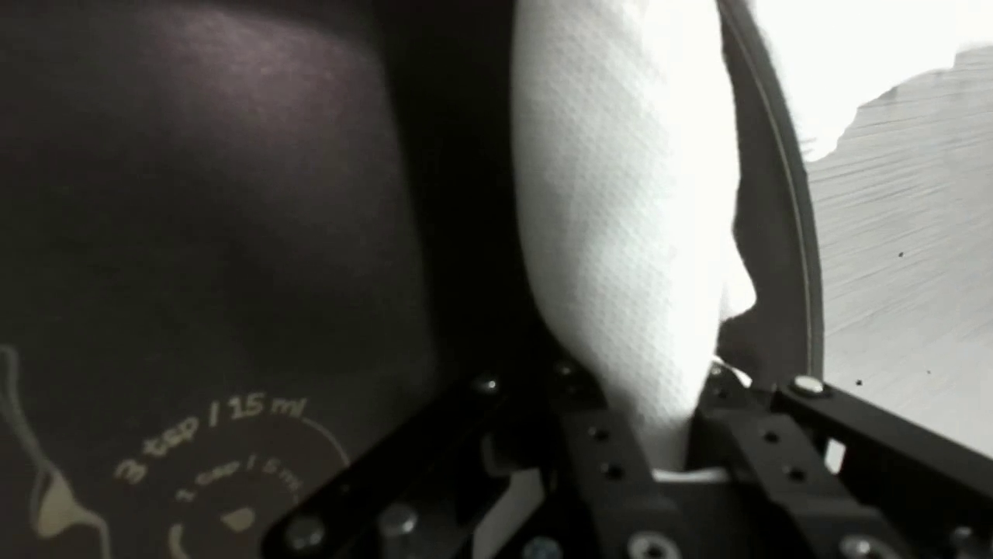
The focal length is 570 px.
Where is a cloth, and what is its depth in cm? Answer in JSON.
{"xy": [621, 194], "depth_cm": 11.7}
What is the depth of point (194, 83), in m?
0.119
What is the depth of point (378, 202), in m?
0.144
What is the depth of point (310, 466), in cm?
14.8
